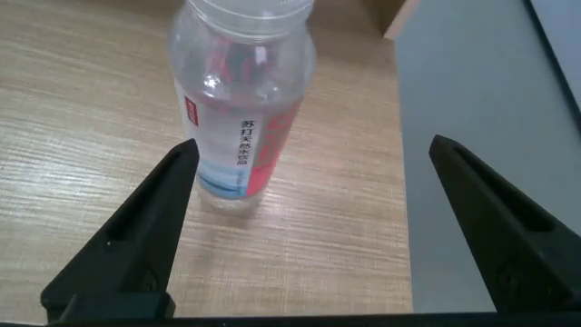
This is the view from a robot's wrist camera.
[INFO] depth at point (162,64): 27.2 cm
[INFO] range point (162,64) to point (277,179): 15.1 cm
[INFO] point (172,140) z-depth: 24.9 cm
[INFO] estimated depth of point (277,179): 25.0 cm
